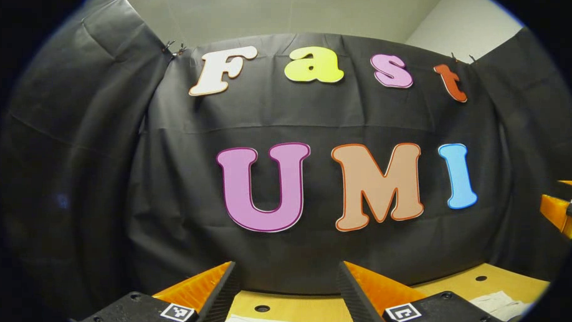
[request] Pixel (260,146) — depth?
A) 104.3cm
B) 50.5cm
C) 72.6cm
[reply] C)
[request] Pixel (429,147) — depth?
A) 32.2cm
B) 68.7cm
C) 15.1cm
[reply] B)
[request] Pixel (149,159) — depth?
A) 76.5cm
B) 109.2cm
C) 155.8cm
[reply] A)
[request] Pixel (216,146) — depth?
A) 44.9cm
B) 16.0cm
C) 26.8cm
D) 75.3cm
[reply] D)
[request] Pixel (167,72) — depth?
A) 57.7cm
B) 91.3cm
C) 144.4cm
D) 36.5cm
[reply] B)
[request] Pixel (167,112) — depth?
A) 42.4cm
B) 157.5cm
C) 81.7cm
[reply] C)
